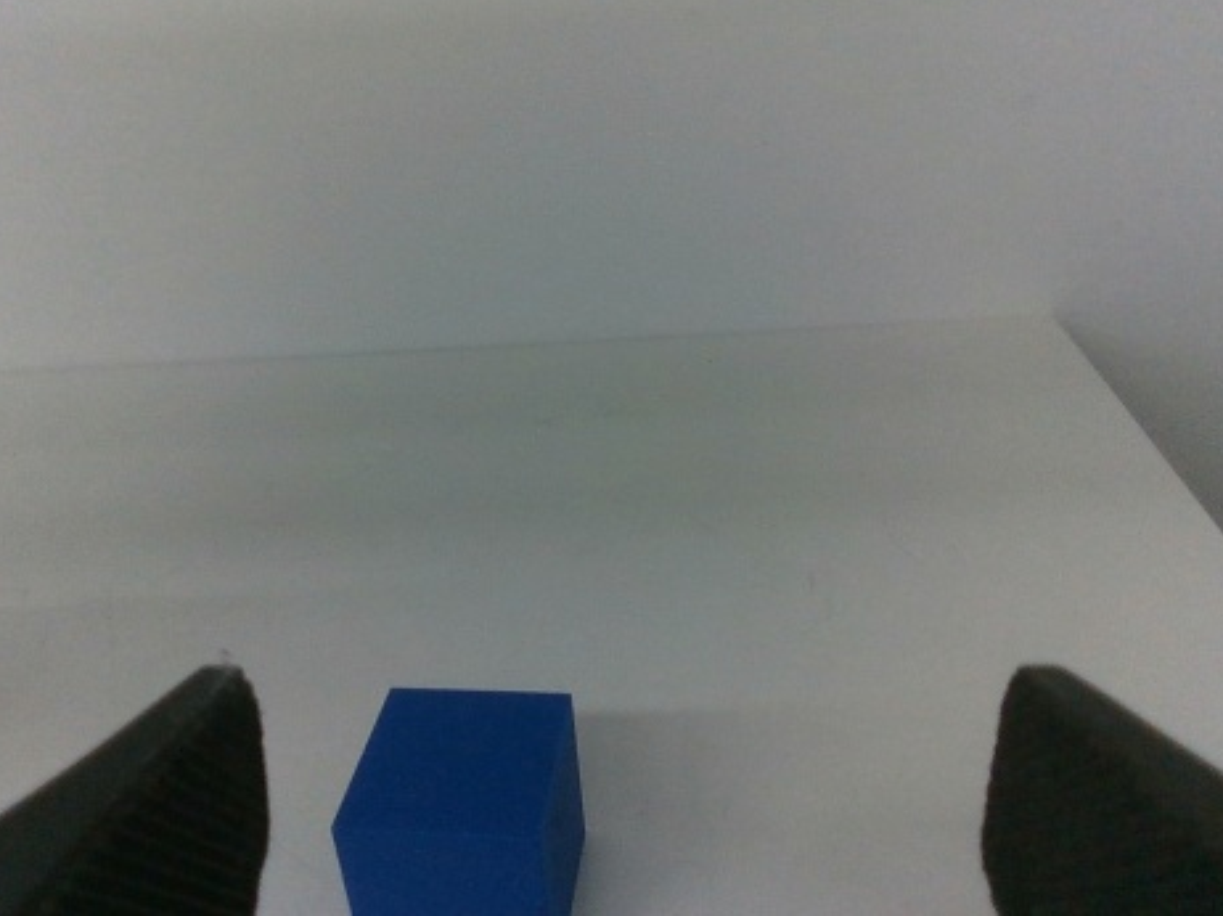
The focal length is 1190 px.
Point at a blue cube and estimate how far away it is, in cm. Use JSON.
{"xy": [461, 832], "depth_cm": 27.5}
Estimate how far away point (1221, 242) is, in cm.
59.5
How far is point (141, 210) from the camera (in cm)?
61.3
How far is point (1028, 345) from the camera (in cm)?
58.9
